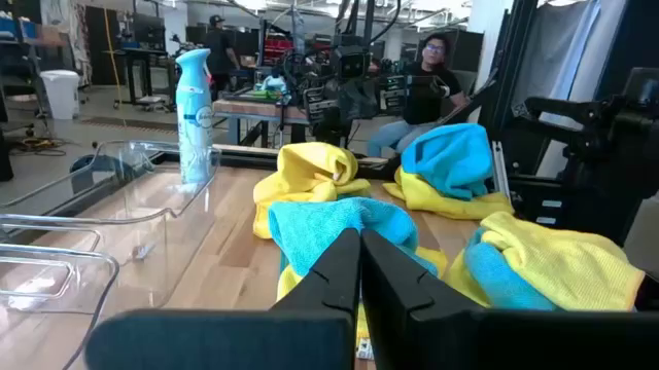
Question: hey, in this photo is the small yellow towel at 570,262 on the left or right side of the blue towel at 447,155?
Answer: right

Question: The blue towel at 447,155 is the goal; which way does the small yellow towel at 570,262 move relative to the camera: farther or closer?
Answer: farther

Question: Is a finger opening of 4 inches too small for the blue towel at 447,155?
Answer: yes

Question: To get the small yellow towel at 570,262 to the blue towel at 447,155, which way does it have to go in the frame: down or up?
Answer: up

